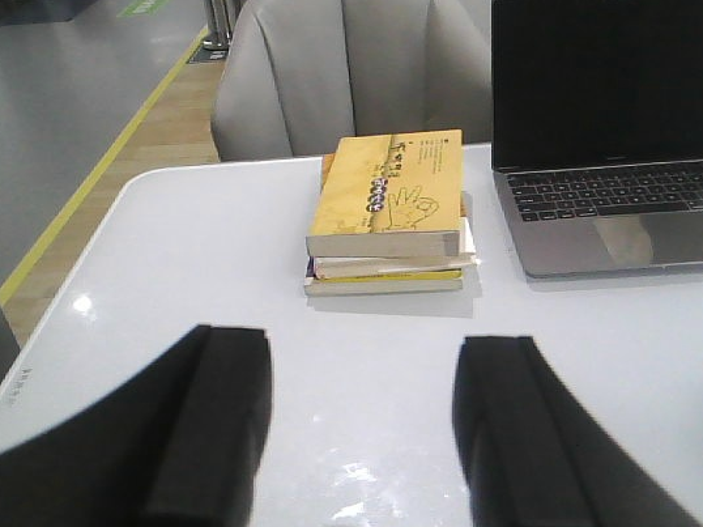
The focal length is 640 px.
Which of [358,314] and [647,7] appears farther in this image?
[647,7]

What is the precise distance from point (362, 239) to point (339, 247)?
2.5 cm

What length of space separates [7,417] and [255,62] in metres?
0.682

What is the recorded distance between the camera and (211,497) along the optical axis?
0.256ft

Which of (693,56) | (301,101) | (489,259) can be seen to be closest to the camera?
(489,259)

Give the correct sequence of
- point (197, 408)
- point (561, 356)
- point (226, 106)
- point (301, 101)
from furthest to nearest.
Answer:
point (301, 101) → point (226, 106) → point (561, 356) → point (197, 408)

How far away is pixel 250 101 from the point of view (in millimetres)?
1029

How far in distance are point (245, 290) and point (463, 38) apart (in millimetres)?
613

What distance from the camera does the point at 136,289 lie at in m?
0.672

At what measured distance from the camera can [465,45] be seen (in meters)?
1.021

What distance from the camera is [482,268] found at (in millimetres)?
643

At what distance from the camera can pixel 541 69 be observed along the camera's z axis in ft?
2.359

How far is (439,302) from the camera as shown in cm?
60.8

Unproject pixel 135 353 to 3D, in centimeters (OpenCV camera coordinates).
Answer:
(-19.5, 8.1, 59.3)

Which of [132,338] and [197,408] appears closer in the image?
[197,408]

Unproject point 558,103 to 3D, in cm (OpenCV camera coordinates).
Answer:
(24.2, -18.6, 73.7)

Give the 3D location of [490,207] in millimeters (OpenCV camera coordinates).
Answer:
(160, -65, 730)

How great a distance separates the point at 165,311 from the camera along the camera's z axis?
0.638 meters

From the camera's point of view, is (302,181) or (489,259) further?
(302,181)

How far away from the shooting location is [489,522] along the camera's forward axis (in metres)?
0.085

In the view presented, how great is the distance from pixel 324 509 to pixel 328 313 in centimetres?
20.3

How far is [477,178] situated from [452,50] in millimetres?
345

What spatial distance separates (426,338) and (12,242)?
6.969ft
